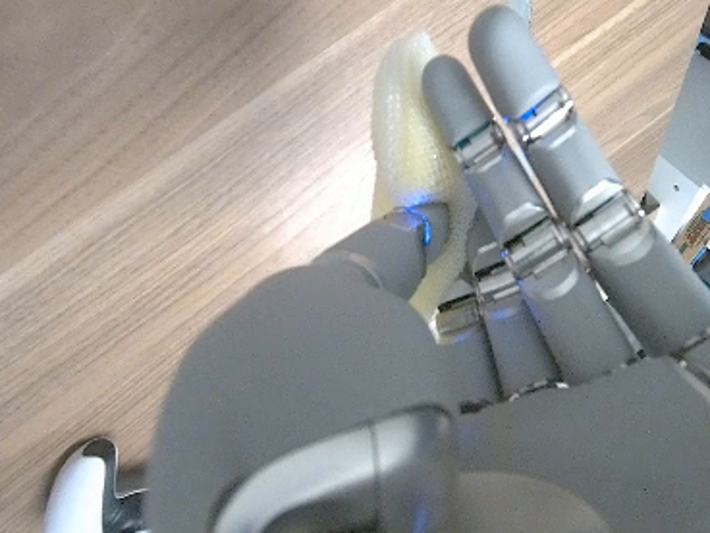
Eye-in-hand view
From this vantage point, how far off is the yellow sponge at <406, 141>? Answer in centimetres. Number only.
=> 13.1
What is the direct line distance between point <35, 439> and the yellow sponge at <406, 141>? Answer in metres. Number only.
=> 0.344
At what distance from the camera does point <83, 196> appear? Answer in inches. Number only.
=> 9.4
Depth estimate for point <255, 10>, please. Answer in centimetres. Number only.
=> 21.3
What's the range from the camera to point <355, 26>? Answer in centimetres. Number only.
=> 23.5
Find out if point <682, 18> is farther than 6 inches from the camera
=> Yes
